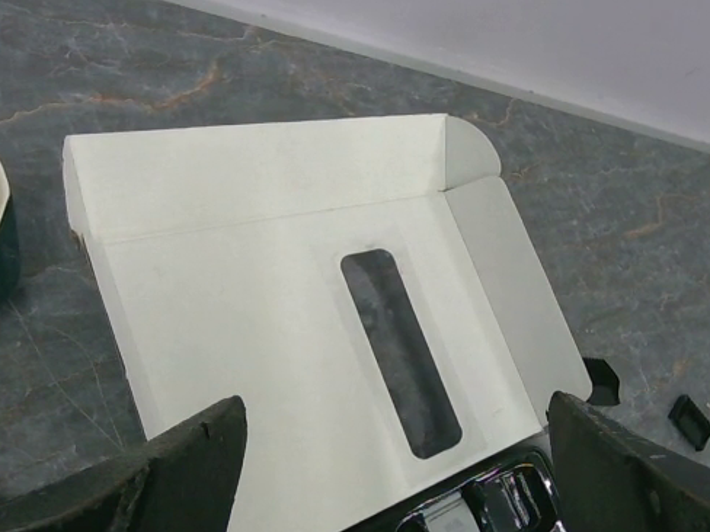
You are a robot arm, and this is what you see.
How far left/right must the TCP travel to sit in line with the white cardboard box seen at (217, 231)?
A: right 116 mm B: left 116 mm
B
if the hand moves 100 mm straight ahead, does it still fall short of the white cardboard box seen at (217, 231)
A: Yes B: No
A
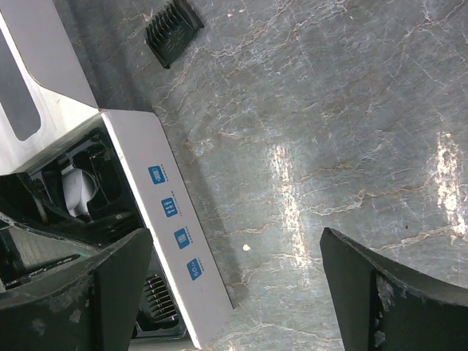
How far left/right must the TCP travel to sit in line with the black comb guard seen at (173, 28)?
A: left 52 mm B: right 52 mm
A
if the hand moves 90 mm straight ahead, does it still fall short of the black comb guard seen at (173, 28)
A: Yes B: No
A
